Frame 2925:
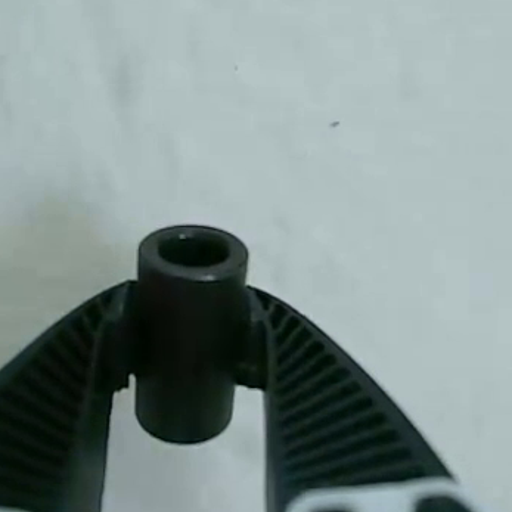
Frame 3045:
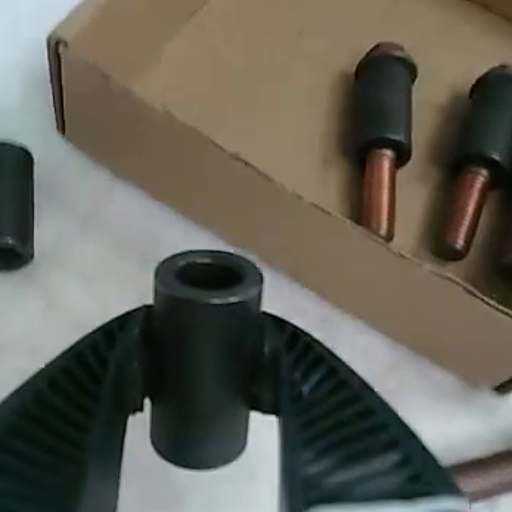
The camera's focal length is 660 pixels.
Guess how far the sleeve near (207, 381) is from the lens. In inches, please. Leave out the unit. 4.6
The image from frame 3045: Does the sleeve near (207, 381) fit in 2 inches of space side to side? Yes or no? Yes.
